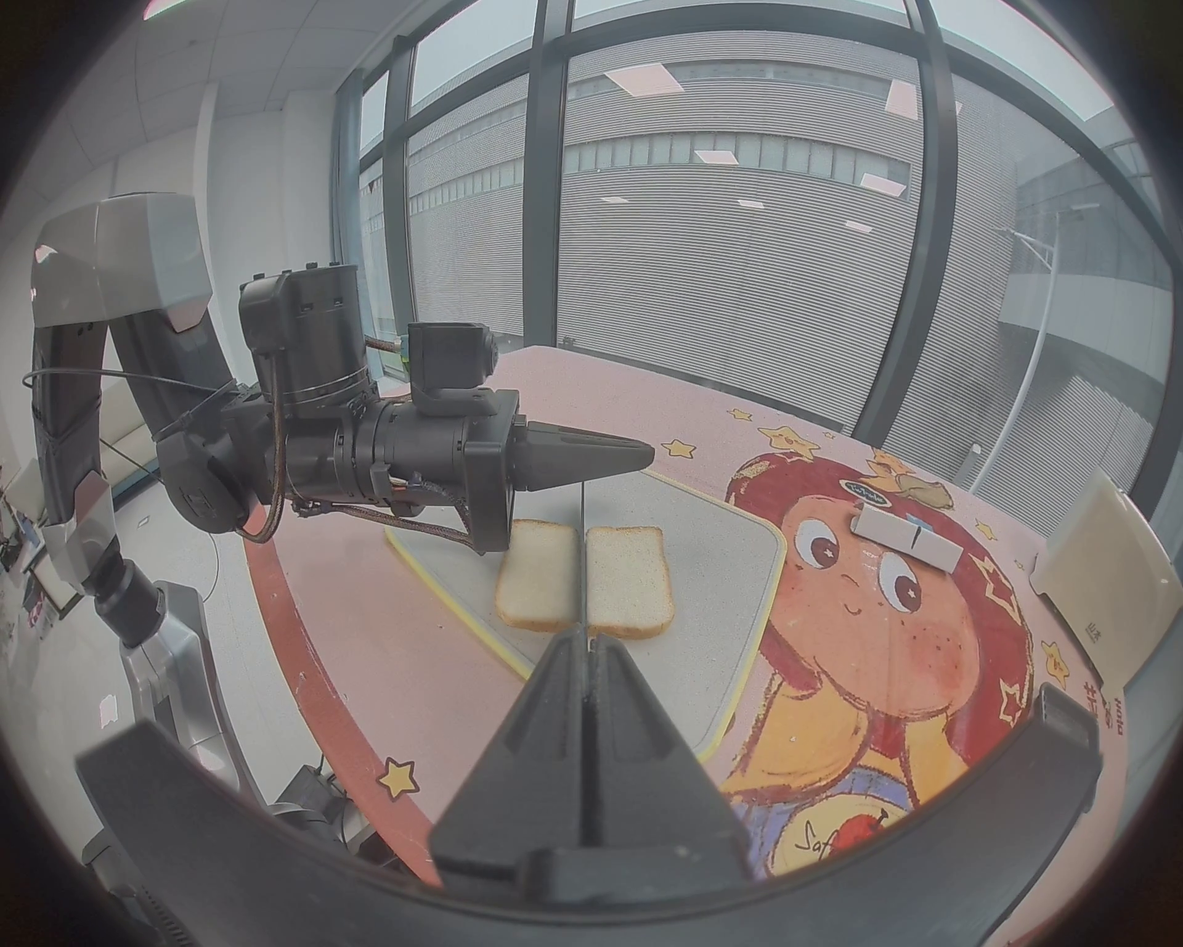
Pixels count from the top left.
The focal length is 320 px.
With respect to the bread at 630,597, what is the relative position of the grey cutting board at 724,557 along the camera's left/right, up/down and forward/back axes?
72 millimetres to the right, 10 millimetres up, 38 millimetres forward
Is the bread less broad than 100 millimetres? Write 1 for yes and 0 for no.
1
